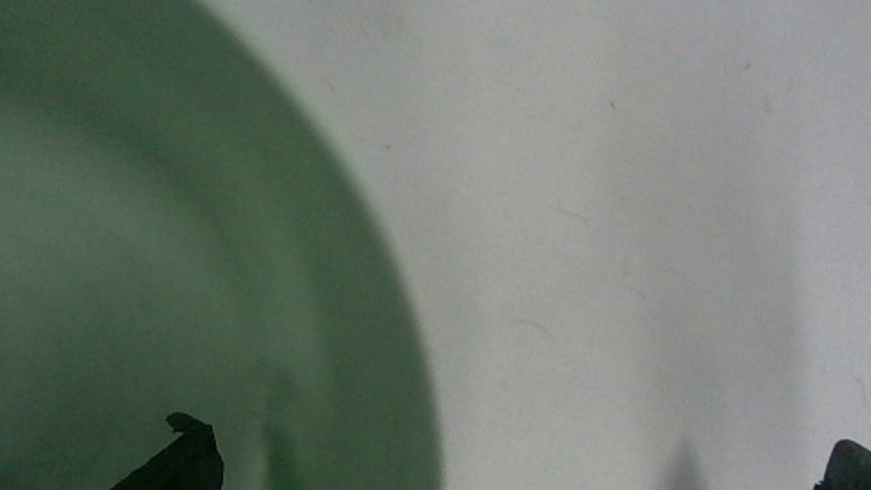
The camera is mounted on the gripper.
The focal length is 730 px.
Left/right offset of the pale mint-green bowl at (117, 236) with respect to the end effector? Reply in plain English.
Measured sideways from the fingers, the position of the pale mint-green bowl at (117, 236) is 5.4cm left.

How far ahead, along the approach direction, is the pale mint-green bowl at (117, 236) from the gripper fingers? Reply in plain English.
Looking down the gripper's axis, the fingertips are behind the pale mint-green bowl at (117, 236) by 0.8cm.

